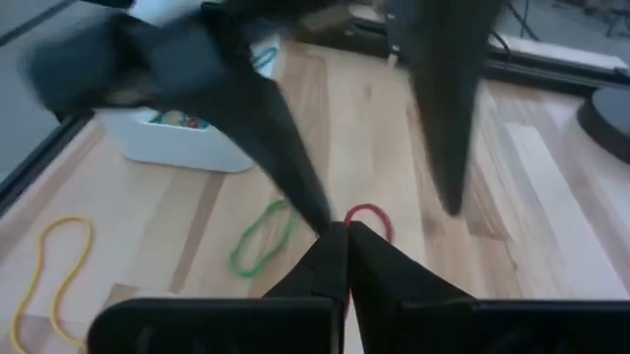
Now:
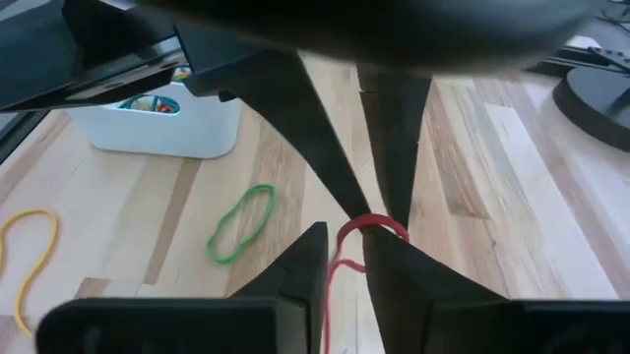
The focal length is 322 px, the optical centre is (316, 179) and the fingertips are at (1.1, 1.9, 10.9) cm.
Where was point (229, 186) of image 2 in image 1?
[253, 200]
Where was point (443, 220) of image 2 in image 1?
[462, 240]
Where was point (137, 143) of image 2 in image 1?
[167, 155]
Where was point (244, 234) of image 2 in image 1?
[266, 248]
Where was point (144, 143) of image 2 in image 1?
[171, 155]
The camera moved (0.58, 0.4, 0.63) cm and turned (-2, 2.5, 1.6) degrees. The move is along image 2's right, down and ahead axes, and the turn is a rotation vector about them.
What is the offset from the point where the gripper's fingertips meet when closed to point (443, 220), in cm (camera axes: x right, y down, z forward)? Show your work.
In image 1: (462, 240)
Lens distortion: small
With the camera's turn undone = (462, 240) rotated by (2, -2.5, -1.6) degrees = (446, 224)
Disparity in y = 224 - 220 = 4 px, too small to triangulate
Depth by eye ~ 27.8 cm
Right of the camera = (x - centre x) * depth / focal length = (443 - 316) * 27.8 / 322 = 11.0 cm
Down from the camera = (y - centre y) * depth / focal length = (220 - 179) * 27.8 / 322 = 3.5 cm
From the fingertips = (right, down, depth) - fingertips = (11.0, 3.5, 27.8) - (1.1, 1.9, 10.9) = (9.9, 1.6, 16.9) cm
Is that point where the fingertips would close? no
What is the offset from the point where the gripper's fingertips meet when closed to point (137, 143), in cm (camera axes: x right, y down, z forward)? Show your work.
In image 1: (167, 155)
Lens distortion: small, but the parallax is too slight for a reliable depth
Depth by eye ~ 25.5 cm
Right of the camera = (x - centre x) * depth / focal length = (137 - 316) * 25.5 / 322 = -14.2 cm
Down from the camera = (y - centre y) * depth / focal length = (143 - 179) * 25.5 / 322 = -2.9 cm
From the fingertips = (right, down, depth) - fingertips = (-14.2, -2.9, 25.5) - (1.1, 1.9, 10.9) = (-15.3, -4.8, 14.6) cm
Is that point where the fingertips would close? no
